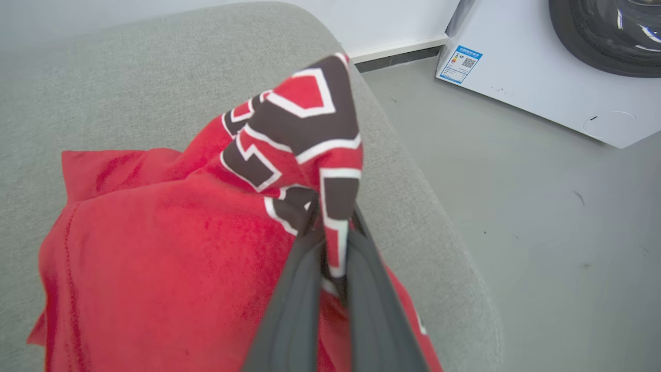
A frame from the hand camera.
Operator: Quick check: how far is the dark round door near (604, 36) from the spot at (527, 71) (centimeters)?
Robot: 17.9
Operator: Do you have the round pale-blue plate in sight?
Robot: No
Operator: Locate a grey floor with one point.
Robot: (517, 216)
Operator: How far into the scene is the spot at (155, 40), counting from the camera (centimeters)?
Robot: 25.8
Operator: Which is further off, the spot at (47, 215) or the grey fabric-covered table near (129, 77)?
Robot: grey fabric-covered table near (129, 77)
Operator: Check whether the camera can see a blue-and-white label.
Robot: Yes
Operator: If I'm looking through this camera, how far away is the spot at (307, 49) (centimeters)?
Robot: 28.1
